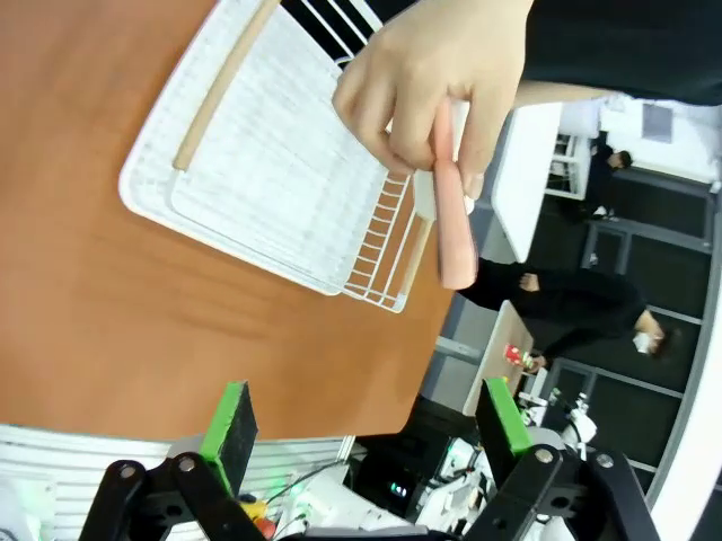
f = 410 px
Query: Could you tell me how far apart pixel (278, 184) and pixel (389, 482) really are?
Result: About 1914 millimetres.
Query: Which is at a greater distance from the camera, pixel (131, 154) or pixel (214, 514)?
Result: Looks like pixel (131, 154).
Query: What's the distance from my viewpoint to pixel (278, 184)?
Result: Looks like 544 millimetres.
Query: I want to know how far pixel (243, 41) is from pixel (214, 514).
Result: I get 341 millimetres.
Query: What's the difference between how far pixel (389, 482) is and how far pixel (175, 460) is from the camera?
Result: About 1900 millimetres further away.
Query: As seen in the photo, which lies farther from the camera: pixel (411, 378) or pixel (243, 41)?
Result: That's pixel (411, 378).
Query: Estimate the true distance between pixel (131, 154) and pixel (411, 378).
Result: Approximately 871 millimetres.
